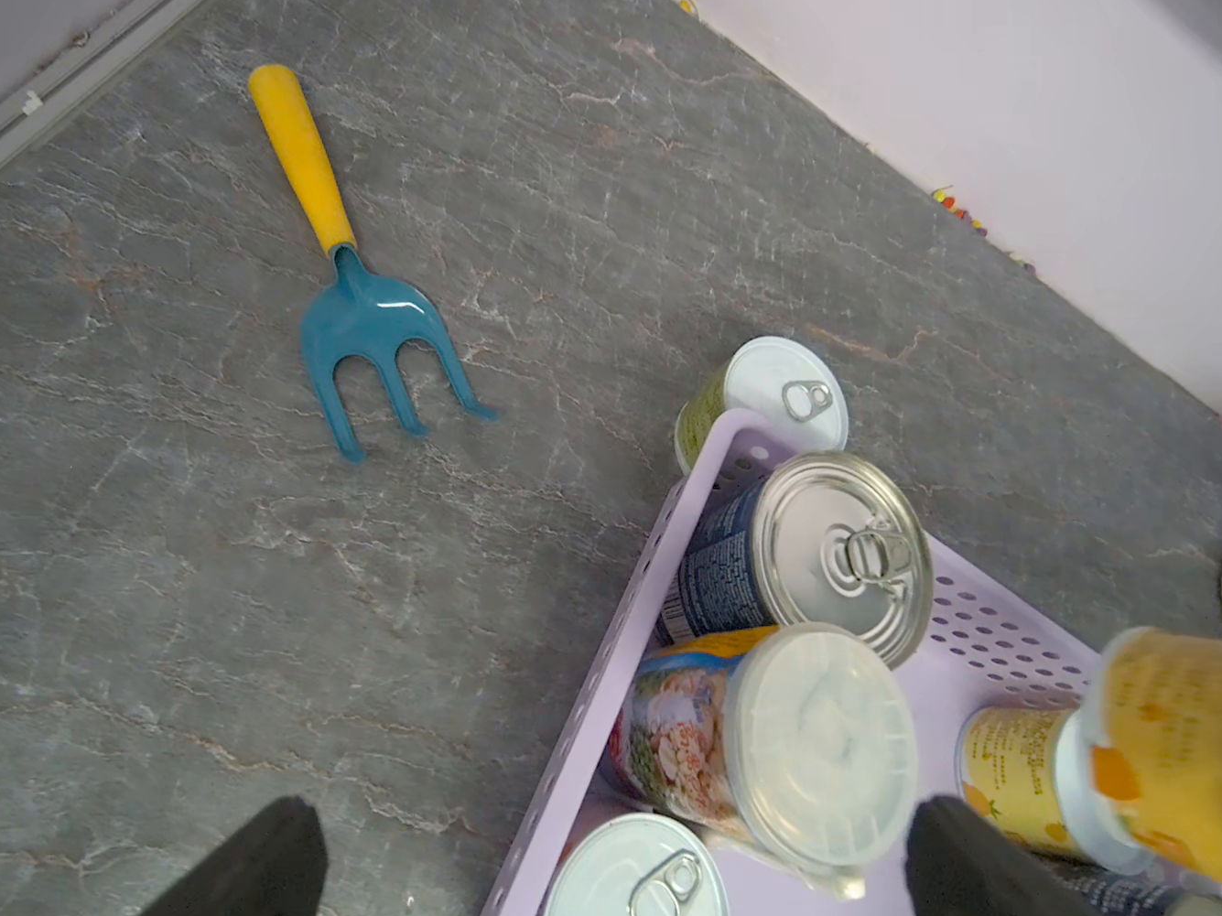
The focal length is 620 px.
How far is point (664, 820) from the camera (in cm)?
24.3
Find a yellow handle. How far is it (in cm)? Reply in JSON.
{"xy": [276, 89], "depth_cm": 32.5}
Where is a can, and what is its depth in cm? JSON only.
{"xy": [771, 379], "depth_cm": 32.6}
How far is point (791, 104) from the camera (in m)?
0.496
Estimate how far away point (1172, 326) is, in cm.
55.6
